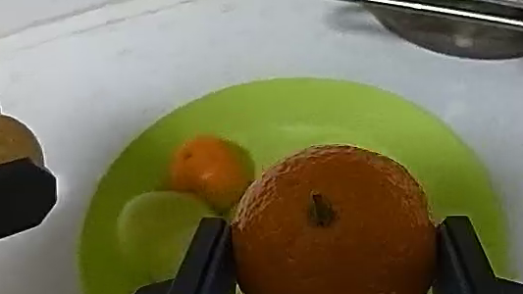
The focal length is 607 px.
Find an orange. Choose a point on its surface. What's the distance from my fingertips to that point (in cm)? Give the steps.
Where the fingertips would meet: at (339, 232), depth ≈ 12.9 cm
Orange: at (334, 247), depth ≈ 9.9 cm
Forward = object depth - fingertip depth = 9.9 - 12.9 = -3.0 cm
Right of the fingertips ≈ -0.1 cm
Down from the fingertips ≈ -0.6 cm
Straight-line distance = √(forward² + right² + down²) = √((-3.0)² + (-0.1)² + (-0.6)²) = 3.1 cm
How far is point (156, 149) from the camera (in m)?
0.346
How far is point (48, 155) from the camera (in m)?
0.365
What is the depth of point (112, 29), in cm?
46.8
